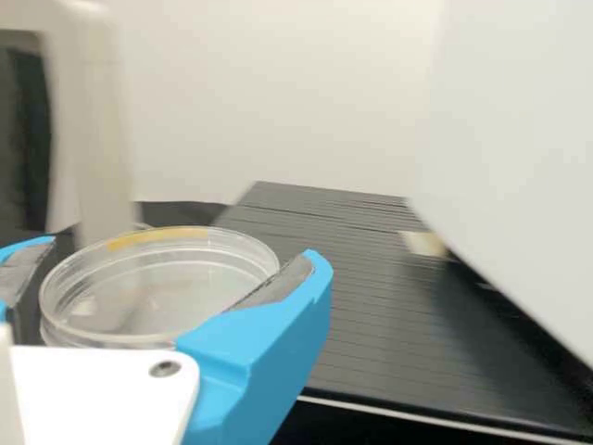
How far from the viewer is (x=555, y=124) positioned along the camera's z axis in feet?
1.029

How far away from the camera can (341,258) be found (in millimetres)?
486

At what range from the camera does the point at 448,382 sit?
0.298m

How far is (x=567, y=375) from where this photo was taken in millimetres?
314

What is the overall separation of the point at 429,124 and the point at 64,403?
1.887 feet

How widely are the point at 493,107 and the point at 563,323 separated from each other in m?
0.211

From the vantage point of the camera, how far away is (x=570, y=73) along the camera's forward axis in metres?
0.300

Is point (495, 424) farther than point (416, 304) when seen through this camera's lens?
No

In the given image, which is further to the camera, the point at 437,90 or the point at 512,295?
the point at 437,90

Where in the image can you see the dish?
[153, 293]

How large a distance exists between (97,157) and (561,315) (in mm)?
337

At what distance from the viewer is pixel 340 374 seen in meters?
0.299

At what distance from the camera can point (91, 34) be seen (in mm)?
245

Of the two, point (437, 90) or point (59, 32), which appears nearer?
point (59, 32)

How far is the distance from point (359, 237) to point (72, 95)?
1.253 feet

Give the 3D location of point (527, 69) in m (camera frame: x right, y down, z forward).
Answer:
(0.193, -0.127, 0.351)

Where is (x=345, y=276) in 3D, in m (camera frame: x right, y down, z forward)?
(0.052, 0.058, 0.441)

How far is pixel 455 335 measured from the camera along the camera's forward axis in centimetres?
35.5
